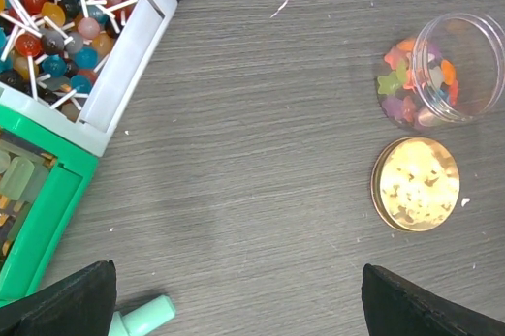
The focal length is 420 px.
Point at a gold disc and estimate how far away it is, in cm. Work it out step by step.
Position in the image: (415, 178)
Edges: (415, 137), (415, 230)
Apparent size = 230 - 137 = 93 px
Actual size ≈ 8.1 cm
Depth = focal length × actual size / apparent size = 420 × 8.1 / 93 = 36.6 cm
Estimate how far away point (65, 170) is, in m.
0.262
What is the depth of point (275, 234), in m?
0.344
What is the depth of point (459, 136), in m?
0.385
